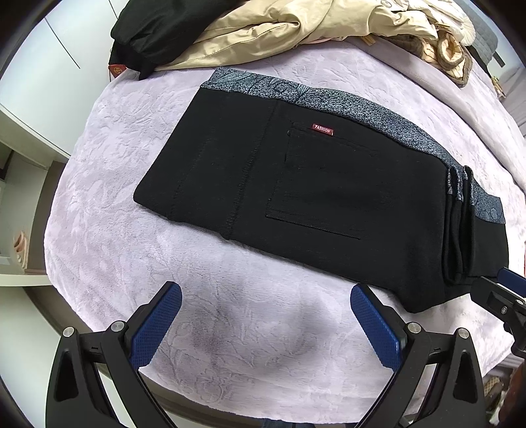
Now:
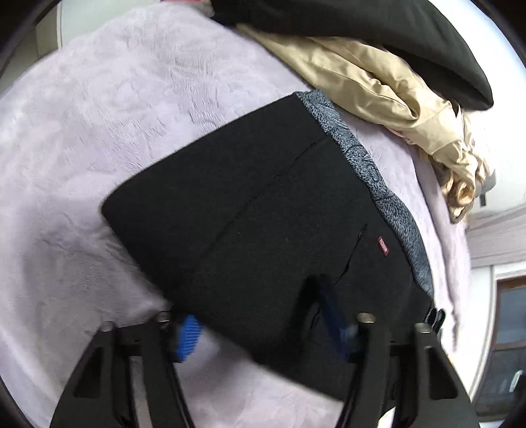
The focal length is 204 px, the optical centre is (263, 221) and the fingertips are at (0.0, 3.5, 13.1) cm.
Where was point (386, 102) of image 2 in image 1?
[267, 35]
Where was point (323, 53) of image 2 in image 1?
[210, 43]
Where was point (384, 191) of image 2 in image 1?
[295, 92]
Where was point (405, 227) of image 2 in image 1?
[342, 105]
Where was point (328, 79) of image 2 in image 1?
[224, 55]
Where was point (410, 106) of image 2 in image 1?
[290, 21]
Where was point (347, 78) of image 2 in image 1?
[230, 45]
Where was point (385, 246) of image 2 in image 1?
[325, 128]
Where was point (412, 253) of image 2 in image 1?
[370, 121]
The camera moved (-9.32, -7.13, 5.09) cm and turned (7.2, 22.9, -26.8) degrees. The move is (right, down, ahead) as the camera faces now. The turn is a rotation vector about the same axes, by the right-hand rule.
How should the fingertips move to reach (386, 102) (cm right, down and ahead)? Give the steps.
Match in image 1: (267, 35)
Lens distortion: noticeable, but triangulation still works here
Without the rotation = (267, 35) rotated by (-7.2, -22.9, 26.8) degrees = (261, 79)
Disparity in x = 261 - 386 = -125 px
Pixels from centre = 261 - 263 = -2 px
Depth = (focal length · move right - pixels from centre · move ahead) / disparity = (204 · (-9.32) - (-2) · 5.09) / (-125) = (-1901.28 - (-10.18)) / (-125) = -1891.1 / (-125) = 15.1 cm
Right of the camera ≈ 12.3 cm
Down from the camera ≈ -11.9 cm
Offset = (right, down, depth) - fingertips = (12.3, -11.9, 15.1) - (0.0, 3.5, 13.1) = (12.3, -15.4, 2.0) cm
Between the fingers? no
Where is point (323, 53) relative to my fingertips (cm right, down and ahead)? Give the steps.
Match in image 1: (210, 43)
Lens distortion: noticeable, but triangulation still works here
Without the rotation = (210, 43) rotated by (-7.2, -22.9, 26.8) degrees = (212, 45)
Disparity in x = 212 - 323 = -111 px
Pixels from centre = 212 - 263 = -51 px
Depth = (focal length · move right - pixels from centre · move ahead) / disparity = (204 · (-9.32) - (-51) · 5.09) / (-111) = (-1901.28 - (-259.59)) / (-111) = -1641.69 / (-111) = 14.8 cm
Right of the camera ≈ 6.1 cm
Down from the camera ≈ -17.1 cm
Offset = (right, down, depth) - fingertips = (6.1, -17.1, 14.8) - (0.0, 3.5, 13.1) = (6.1, -20.6, 1.7) cm
Between the fingers? no
